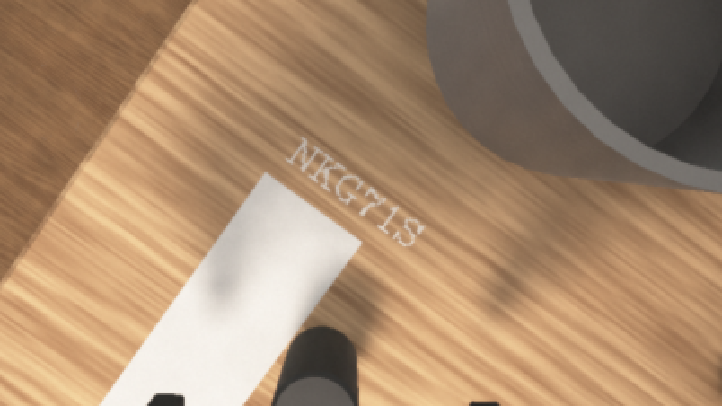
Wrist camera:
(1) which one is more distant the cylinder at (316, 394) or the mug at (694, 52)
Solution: the mug
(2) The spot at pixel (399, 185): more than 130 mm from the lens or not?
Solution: yep
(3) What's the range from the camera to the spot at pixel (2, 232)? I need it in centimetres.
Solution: about 105.6 cm
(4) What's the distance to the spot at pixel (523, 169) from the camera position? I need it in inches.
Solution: about 7.5 in
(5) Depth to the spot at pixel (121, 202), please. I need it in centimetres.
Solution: about 18.8 cm
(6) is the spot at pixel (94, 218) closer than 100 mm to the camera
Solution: nope
